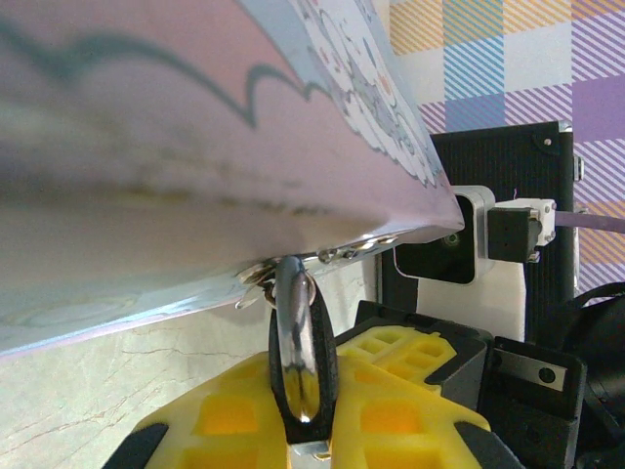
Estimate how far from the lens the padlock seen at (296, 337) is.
Roughly 6.9 centimetres
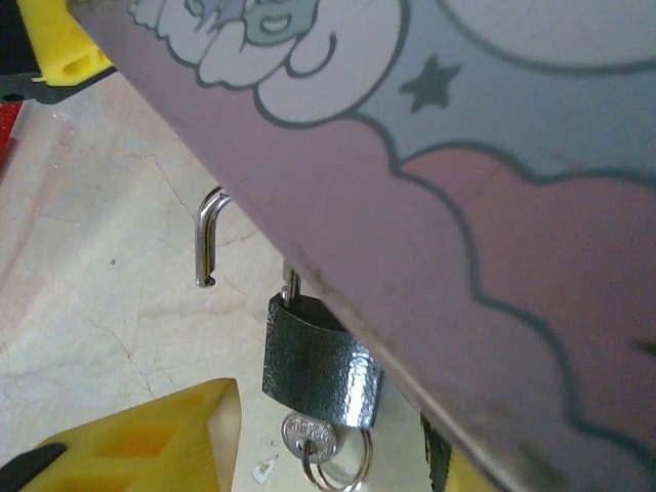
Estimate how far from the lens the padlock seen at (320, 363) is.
Roughly 9.0 centimetres
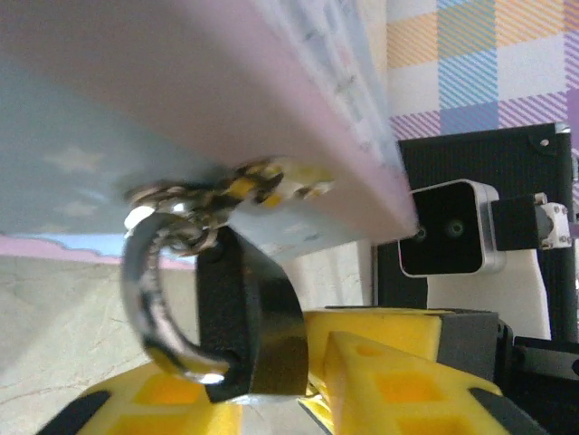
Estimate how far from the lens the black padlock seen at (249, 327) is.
Roughly 6.3 centimetres
